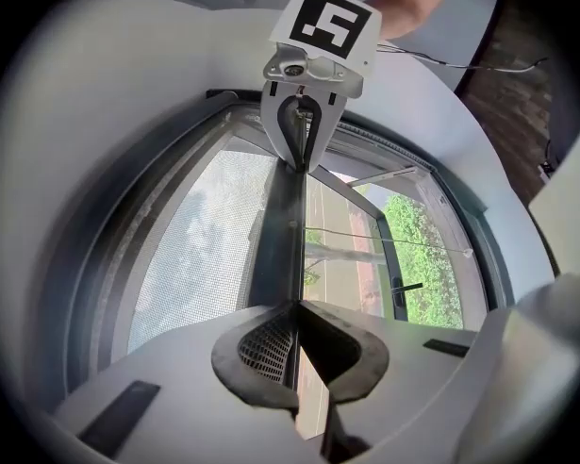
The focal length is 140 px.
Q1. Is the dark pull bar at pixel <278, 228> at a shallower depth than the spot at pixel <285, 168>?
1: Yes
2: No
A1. 1: Yes

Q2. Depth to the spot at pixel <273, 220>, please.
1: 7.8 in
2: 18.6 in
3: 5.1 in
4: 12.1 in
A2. 3: 5.1 in

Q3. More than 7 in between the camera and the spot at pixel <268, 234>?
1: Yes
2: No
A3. 2: No

